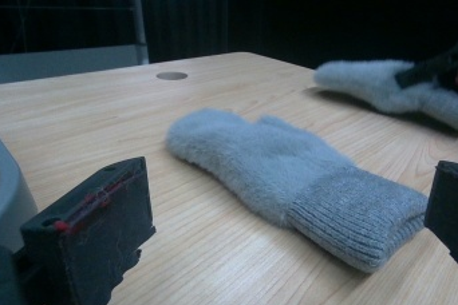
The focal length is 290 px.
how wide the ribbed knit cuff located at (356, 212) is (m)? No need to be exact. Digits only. 0.07
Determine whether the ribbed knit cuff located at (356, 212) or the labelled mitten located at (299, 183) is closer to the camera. ribbed knit cuff
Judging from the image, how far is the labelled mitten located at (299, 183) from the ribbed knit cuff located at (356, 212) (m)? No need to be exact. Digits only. 0.05
